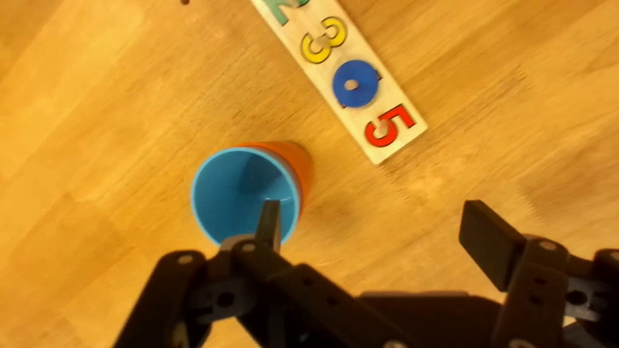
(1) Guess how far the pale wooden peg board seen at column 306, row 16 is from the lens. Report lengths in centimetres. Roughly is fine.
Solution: 29
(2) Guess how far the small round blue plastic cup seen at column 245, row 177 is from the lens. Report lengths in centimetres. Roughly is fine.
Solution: 34
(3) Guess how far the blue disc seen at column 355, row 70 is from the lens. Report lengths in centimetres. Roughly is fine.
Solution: 29
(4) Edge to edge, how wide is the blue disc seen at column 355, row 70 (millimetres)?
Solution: 37
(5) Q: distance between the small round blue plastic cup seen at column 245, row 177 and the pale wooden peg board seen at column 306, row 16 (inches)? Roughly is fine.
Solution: 6
